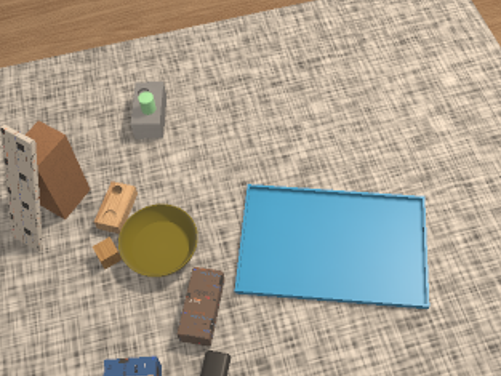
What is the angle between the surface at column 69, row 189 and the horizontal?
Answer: Approximately 90°.
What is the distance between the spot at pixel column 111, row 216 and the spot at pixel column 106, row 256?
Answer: Approximately 71 mm.
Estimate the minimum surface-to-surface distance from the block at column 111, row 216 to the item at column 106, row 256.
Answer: Approximately 20 mm.
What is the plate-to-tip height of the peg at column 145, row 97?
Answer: Approximately 30 mm.
